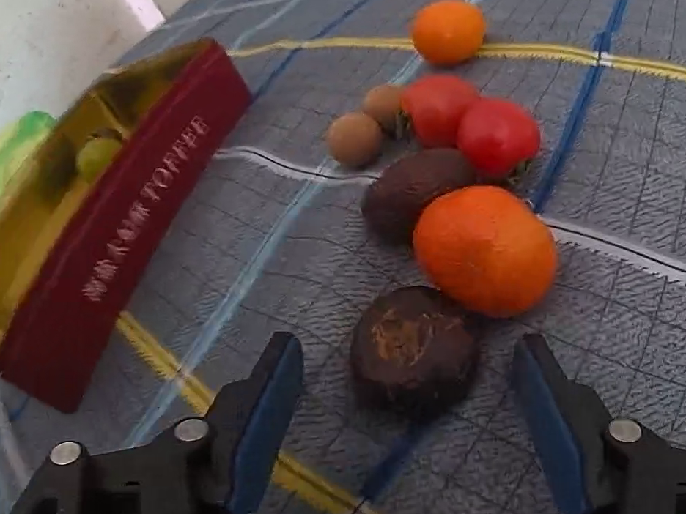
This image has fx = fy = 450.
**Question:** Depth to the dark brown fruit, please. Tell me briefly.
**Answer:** Somewhere near 0.111 m.

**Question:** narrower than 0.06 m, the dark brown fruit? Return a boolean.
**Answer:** true

